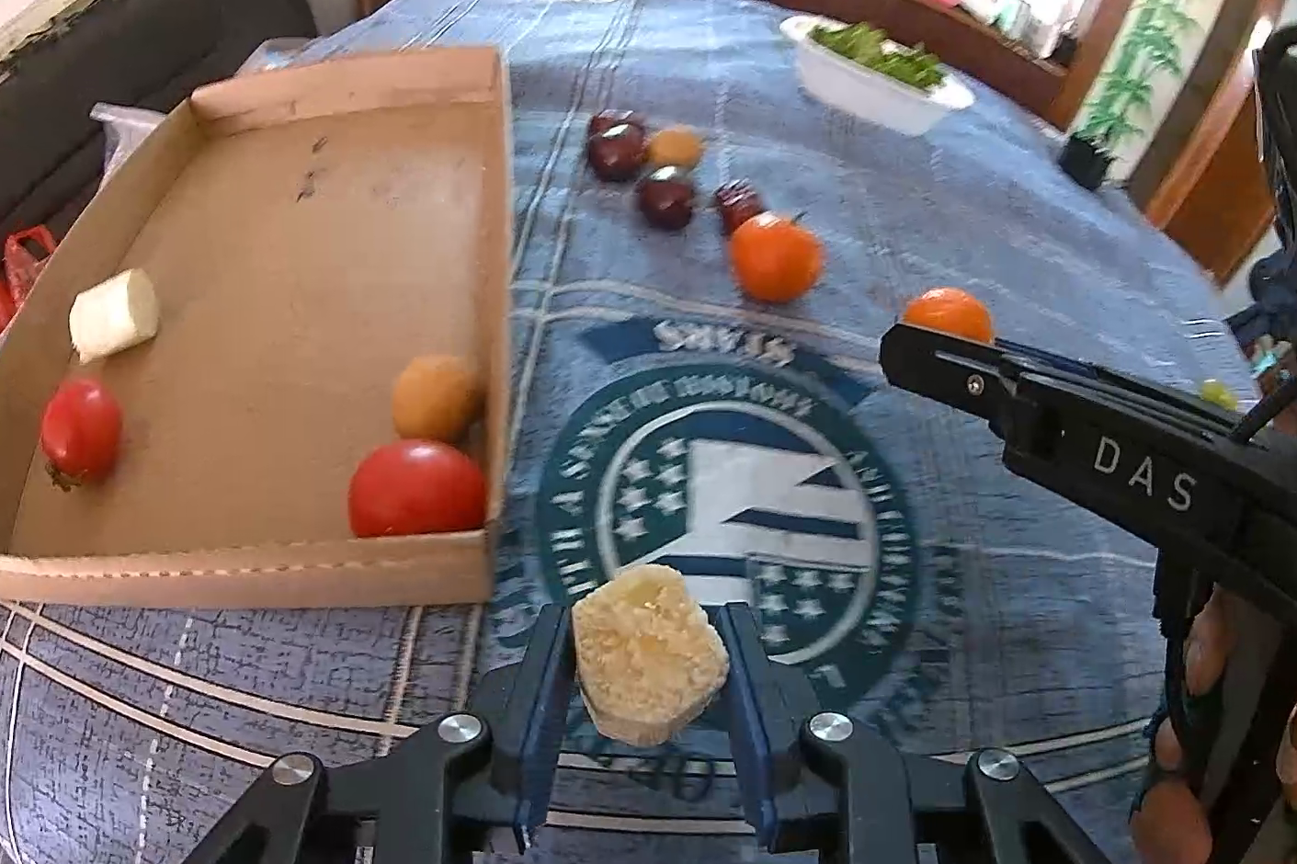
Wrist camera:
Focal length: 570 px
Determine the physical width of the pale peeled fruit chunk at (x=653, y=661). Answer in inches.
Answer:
The real-world width of the pale peeled fruit chunk at (x=653, y=661) is close to 1.1 in.
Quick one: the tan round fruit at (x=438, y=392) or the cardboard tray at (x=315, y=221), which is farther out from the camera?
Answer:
Between the cardboard tray at (x=315, y=221) and the tan round fruit at (x=438, y=392), the one lying at greater depth is the cardboard tray.
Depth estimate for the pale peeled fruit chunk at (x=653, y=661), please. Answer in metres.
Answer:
The pale peeled fruit chunk at (x=653, y=661) has a depth from the camera of 0.099 m.
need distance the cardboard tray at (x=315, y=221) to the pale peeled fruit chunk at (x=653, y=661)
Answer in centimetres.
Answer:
The actual distance between the cardboard tray at (x=315, y=221) and the pale peeled fruit chunk at (x=653, y=661) is close to 22.1 cm.
